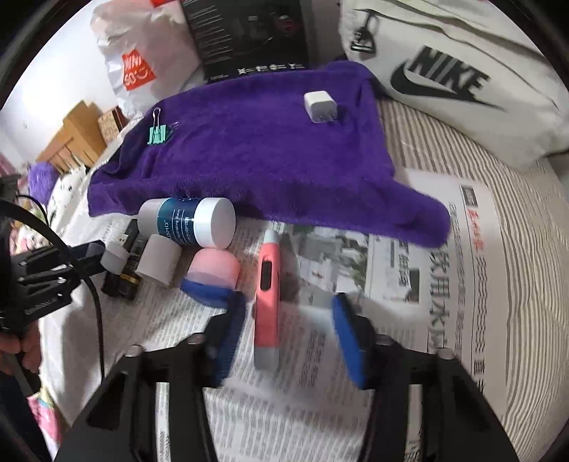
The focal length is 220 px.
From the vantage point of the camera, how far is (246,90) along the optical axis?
0.25 m

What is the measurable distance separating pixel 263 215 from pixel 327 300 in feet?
0.24

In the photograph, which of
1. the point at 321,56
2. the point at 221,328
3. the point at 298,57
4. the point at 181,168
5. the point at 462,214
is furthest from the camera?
the point at 321,56

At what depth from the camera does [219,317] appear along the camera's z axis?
91 mm

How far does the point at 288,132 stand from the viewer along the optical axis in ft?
0.67

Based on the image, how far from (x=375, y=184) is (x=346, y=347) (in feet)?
0.28

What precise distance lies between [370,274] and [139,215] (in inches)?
6.91

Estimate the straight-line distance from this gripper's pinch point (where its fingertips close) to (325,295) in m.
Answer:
0.02

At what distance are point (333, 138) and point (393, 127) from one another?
0.08 m

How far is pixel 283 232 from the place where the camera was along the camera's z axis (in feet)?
0.51

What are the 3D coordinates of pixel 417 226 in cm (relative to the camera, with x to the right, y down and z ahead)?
(8.1, -0.9, 12.1)

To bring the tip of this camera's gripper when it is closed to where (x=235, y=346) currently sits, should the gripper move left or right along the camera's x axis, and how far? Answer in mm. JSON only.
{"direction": "left", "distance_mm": 25}

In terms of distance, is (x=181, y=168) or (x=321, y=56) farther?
(x=321, y=56)

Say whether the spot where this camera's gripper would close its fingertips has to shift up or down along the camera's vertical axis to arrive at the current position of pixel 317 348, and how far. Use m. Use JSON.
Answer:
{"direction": "down", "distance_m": 0.024}

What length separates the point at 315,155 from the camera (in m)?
0.18

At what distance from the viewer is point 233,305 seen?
10.2cm

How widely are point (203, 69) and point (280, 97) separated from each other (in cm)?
23.3

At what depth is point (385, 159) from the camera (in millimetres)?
125

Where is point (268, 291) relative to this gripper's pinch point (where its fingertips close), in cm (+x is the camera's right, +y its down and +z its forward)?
(-1.3, -0.9, -0.9)

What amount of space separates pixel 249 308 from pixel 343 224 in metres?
0.08

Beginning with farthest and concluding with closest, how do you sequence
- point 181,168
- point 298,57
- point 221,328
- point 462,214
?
point 298,57 > point 181,168 > point 462,214 > point 221,328

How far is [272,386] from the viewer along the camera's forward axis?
0.342ft

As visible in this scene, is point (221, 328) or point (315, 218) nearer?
point (221, 328)

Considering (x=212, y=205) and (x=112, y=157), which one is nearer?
(x=212, y=205)

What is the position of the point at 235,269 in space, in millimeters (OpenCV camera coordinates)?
(-34, 18, 134)

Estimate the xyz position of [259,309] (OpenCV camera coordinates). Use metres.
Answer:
(-0.017, 0.037, 0.116)

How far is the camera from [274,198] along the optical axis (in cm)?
13.8
